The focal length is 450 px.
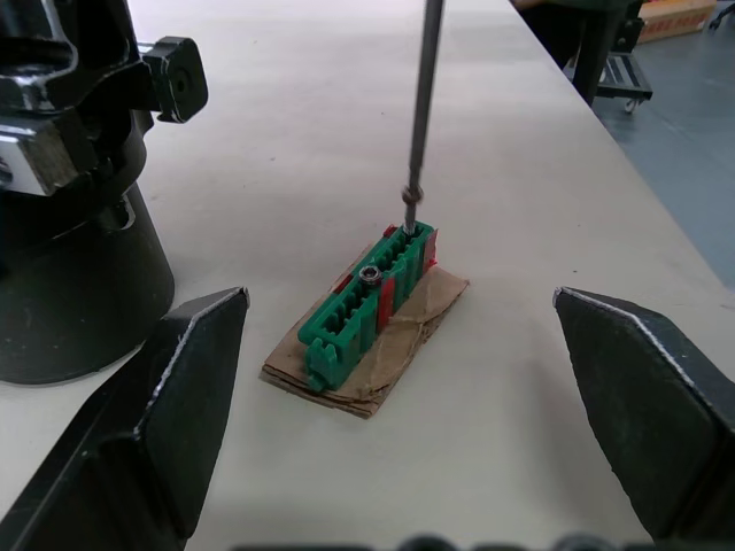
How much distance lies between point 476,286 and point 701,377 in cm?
6.3

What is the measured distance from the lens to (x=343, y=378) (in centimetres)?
9.5

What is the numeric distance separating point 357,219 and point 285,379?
0.202 feet

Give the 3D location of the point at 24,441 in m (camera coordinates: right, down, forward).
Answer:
(-0.068, 0.033, 0.089)

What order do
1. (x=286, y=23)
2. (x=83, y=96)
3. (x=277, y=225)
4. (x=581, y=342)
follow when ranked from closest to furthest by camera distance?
(x=83, y=96) → (x=581, y=342) → (x=277, y=225) → (x=286, y=23)

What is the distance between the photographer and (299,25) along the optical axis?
294 mm

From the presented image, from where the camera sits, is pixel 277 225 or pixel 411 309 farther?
pixel 277 225

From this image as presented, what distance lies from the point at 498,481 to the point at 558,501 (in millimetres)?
11

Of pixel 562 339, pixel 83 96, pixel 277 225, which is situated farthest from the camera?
pixel 277 225

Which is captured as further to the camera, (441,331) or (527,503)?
(441,331)

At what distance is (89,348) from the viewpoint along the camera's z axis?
0.317 ft

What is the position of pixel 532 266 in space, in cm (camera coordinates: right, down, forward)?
(4.6, -0.2, 12.8)

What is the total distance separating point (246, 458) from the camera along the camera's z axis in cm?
8.7

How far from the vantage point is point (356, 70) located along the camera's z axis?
23.7cm

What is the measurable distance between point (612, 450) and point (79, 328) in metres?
0.106

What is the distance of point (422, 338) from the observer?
108 millimetres

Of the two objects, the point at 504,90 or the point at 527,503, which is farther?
the point at 504,90

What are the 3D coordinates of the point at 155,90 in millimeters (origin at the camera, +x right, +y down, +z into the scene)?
(-35, -31, 75)

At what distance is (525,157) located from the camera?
0.568 ft

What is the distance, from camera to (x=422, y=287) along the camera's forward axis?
0.117 meters

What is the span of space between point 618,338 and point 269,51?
0.815 feet

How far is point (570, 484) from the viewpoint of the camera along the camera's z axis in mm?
84

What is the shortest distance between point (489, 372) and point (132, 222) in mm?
82
